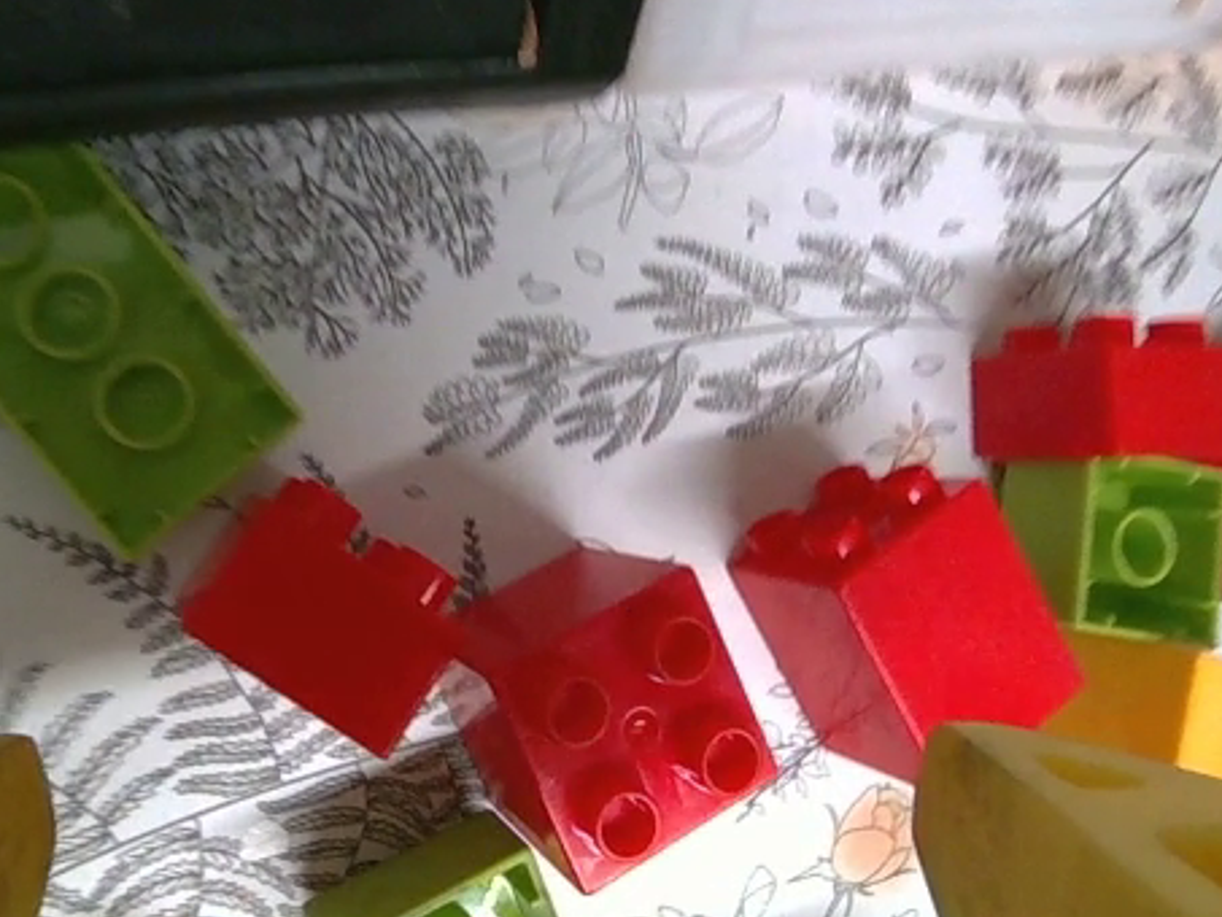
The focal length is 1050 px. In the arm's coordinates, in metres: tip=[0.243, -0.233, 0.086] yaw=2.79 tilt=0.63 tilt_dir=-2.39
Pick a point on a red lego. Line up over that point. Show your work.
Red lego: pixel (899, 608)
Spot straight below the gripper: (381, 698)
Gap right in the image ≈ 0.078 m
Gap up in the image ≈ 0.007 m
Image right, in the arm's axes = (cos(yaw), sin(yaw)) = (cos(2.79), sin(2.79)) = (-0.939, 0.344)
Image up, in the arm's axes = (-sin(yaw), cos(yaw)) = (-0.344, -0.939)
Move = gap right × image right + gap up × image up = 0.078 × (-0.939, 0.344) + 0.007 × (-0.344, -0.939) = (-0.076, 0.020) m
Goal = tip + move = (0.243, -0.233) + (-0.076, 0.020) = (0.167, -0.213) m
Length of the move = √((-0.076)² + 0.020²) = 0.079 m
Lined up before moving (within 0.02 m)? 0.079 ≥ 0.02, so no
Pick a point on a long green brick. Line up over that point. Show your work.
Long green brick: pixel (90, 338)
Spot straight below the gripper: (381, 698)
Gap right in the image ≈ -0.036 m
Gap up in the image ≈ 0.048 m
Image right, in the arm's axes = (cos(yaw), sin(yaw)) = (cos(2.79), sin(2.79)) = (-0.939, 0.344)
Image up, in the arm's axes = (-sin(yaw), cos(yaw)) = (-0.344, -0.939)
Move = gap right × image right + gap up × image up = -0.036 × (-0.939, 0.344) + 0.048 × (-0.344, -0.939) = (0.017, -0.057) m
Goal = tip + move = (0.243, -0.233) + (0.017, -0.057) = (0.260, -0.290) m
Length of the move = √(0.017² + (-0.057)²) = 0.059 m
Lined up before moving (within 0.02 m)? 0.059 ≥ 0.02, so no
